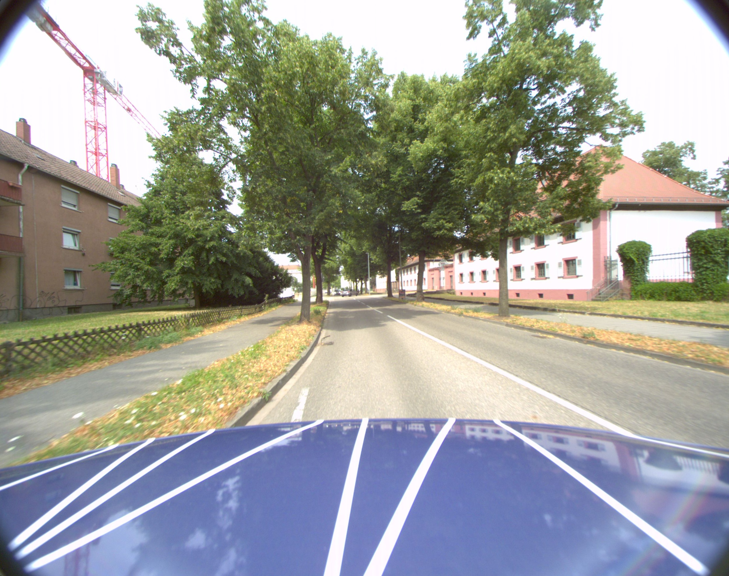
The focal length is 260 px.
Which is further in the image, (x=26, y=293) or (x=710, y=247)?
(x=26, y=293)

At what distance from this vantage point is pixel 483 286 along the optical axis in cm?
3391

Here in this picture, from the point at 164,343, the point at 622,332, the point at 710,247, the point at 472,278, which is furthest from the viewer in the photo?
the point at 472,278

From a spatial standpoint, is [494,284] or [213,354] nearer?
[213,354]

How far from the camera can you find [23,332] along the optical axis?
10.8m

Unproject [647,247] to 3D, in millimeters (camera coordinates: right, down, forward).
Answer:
(18263, -2819, 16596)

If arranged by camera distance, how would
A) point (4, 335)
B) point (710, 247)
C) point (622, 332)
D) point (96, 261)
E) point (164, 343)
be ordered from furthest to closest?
point (96, 261), point (710, 247), point (4, 335), point (622, 332), point (164, 343)

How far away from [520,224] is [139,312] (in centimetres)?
2584

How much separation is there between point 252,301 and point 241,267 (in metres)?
3.67

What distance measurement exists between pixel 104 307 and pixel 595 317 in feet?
104

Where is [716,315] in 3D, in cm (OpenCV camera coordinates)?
(1423, 101, 1040)

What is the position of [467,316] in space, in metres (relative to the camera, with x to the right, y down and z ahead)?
(5.27, 1.32, 13.34)

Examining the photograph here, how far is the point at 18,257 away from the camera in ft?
44.4

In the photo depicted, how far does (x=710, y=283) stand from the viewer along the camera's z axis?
13.3 m

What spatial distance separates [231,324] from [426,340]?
856 centimetres

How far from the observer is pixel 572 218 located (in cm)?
1173

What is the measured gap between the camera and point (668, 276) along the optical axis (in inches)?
772

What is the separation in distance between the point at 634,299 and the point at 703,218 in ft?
36.6

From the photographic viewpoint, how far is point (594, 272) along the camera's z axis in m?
19.4

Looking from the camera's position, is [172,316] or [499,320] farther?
[172,316]

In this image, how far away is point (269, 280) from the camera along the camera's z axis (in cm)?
2451

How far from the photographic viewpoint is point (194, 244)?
19403 millimetres

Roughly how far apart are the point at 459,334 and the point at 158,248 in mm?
18910
